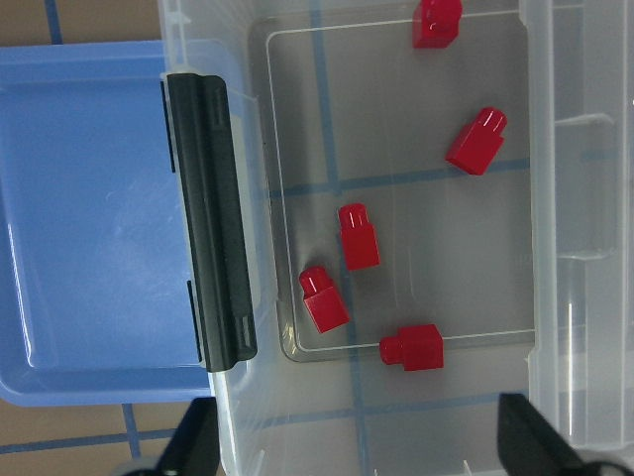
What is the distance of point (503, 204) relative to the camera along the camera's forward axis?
43.9cm

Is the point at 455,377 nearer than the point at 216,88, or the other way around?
the point at 216,88

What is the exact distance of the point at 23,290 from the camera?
0.450m

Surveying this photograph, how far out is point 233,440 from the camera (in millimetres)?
297

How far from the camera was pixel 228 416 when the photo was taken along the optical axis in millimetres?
291

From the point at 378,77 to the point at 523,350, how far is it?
11.94 inches

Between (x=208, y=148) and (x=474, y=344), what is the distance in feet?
1.095

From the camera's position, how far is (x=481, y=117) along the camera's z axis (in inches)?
15.73

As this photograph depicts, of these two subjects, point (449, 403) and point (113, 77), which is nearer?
point (113, 77)

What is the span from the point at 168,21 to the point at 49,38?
233mm

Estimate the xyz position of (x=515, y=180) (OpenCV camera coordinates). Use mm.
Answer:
(186, -56, 436)

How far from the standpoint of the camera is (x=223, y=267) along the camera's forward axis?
10.81 inches

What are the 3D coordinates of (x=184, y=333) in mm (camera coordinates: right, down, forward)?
(-135, 94, 459)

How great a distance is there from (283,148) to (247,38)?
101 millimetres

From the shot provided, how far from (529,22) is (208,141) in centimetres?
32.4

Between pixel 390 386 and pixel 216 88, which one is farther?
pixel 390 386

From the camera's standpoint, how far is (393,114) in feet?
1.397

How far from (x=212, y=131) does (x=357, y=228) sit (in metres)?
0.176

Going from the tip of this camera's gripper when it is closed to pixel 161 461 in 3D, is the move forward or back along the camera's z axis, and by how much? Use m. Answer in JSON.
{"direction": "back", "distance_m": 0.049}

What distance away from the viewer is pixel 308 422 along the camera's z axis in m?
0.474

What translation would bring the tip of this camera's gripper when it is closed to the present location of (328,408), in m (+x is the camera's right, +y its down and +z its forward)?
(-0.003, 0.115, 0.311)

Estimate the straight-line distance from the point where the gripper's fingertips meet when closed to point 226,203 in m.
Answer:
0.154

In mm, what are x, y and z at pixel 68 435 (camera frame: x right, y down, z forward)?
(-262, 204, 478)

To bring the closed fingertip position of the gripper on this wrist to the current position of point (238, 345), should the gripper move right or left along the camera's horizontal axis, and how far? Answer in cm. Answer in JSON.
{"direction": "left", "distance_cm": 6.3}

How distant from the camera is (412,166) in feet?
1.422

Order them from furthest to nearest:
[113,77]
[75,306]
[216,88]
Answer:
1. [75,306]
2. [113,77]
3. [216,88]

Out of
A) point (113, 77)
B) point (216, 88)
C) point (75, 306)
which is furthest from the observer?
point (75, 306)
